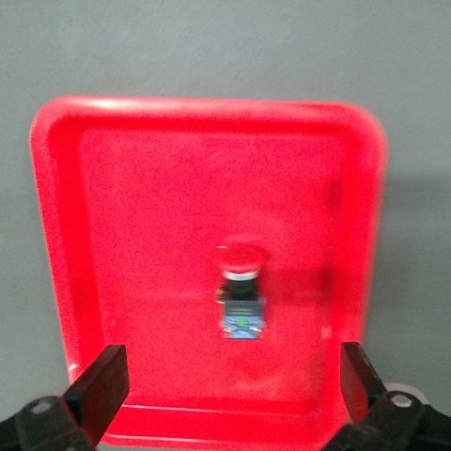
The red tray located at (147, 182) within 12cm of the fingers' ends?
(1) Yes
(2) No
Answer: 2
